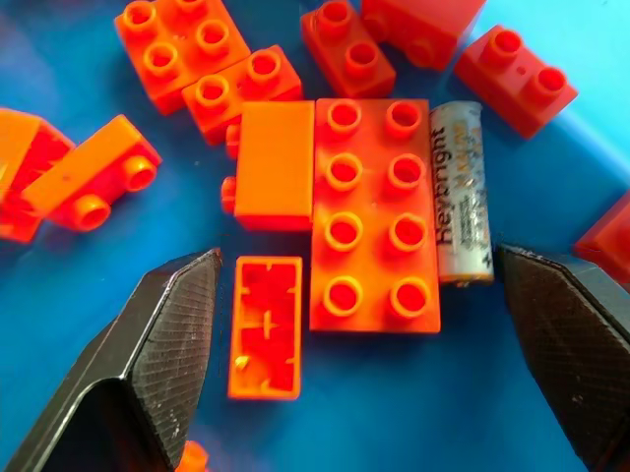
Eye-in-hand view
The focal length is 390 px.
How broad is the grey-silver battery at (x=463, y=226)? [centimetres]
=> 1.2 cm
